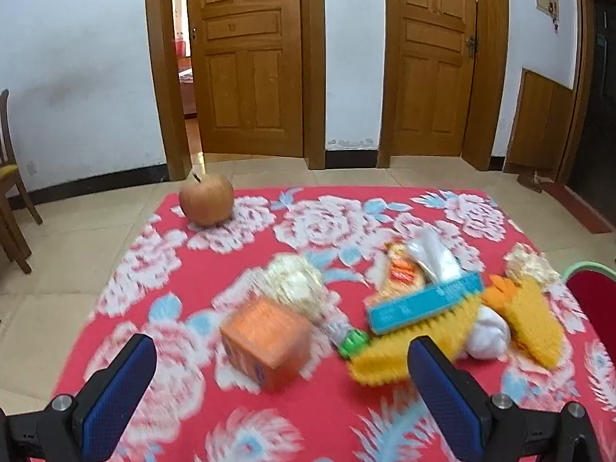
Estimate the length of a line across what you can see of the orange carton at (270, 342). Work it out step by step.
True span ≈ 6.1 cm
Edges: (232, 314), (302, 366)
Apparent span = sqrt((302 - 232)^2 + (366 - 314)^2) = 87 px
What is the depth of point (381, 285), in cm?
28.8
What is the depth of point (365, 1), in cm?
123.4
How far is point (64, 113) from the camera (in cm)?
143.0
